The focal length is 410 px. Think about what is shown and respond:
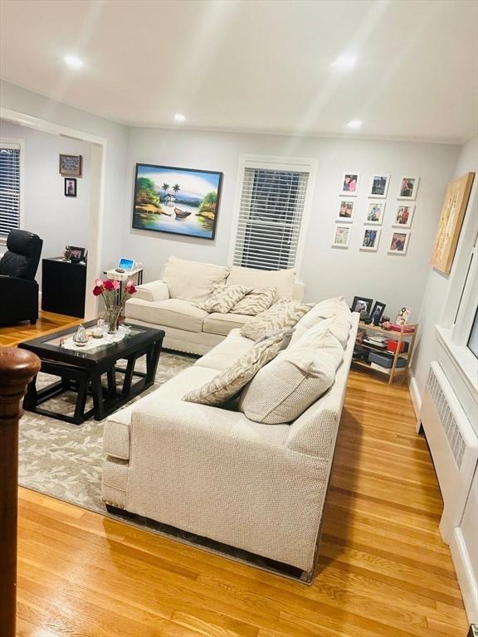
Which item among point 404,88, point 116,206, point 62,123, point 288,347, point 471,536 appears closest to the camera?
point 471,536

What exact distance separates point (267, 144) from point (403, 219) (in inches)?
71.4

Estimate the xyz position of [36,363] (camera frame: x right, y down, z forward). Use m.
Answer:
(-0.31, 0.07, 0.62)

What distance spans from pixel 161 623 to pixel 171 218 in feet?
15.0

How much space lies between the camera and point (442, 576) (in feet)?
6.07

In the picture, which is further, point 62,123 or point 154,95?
point 62,123

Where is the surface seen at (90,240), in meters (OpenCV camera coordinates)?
(-1.90, -1.00, 5.19)

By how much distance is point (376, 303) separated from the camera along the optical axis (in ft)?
15.0

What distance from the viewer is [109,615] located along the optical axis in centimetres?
147

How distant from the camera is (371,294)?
15.6 ft

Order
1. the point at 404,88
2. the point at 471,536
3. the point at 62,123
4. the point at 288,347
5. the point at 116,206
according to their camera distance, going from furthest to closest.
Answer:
1. the point at 116,206
2. the point at 62,123
3. the point at 404,88
4. the point at 288,347
5. the point at 471,536

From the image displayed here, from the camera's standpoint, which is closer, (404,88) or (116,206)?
(404,88)

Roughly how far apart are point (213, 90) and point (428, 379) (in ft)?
9.27

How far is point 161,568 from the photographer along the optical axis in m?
1.70

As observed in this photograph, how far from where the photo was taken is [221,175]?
16.6 feet

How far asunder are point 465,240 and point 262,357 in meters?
2.18

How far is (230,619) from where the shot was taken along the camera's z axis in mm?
1516

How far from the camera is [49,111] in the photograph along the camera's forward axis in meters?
4.17

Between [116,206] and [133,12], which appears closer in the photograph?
[133,12]

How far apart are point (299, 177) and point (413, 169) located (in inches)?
49.4

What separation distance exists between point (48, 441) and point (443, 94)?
344cm

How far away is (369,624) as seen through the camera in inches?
61.7

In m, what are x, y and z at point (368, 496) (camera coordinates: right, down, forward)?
(0.75, 1.03, 2.35)
